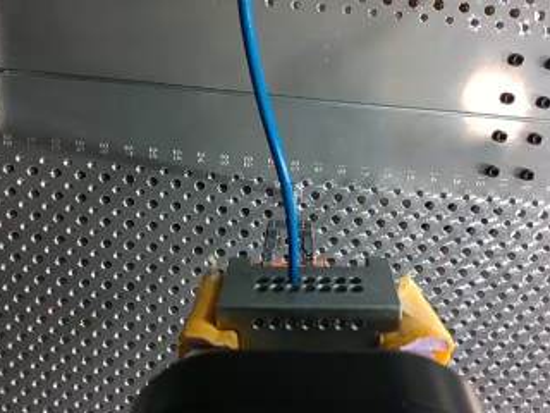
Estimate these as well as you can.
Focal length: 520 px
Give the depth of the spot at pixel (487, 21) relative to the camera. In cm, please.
40.2 cm
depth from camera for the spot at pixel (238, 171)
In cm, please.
44.3 cm
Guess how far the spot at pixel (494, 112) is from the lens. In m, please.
0.421 m
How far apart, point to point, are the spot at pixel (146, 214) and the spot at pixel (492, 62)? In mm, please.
313 mm
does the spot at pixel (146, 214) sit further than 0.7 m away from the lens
no
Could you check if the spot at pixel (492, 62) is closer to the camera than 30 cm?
no
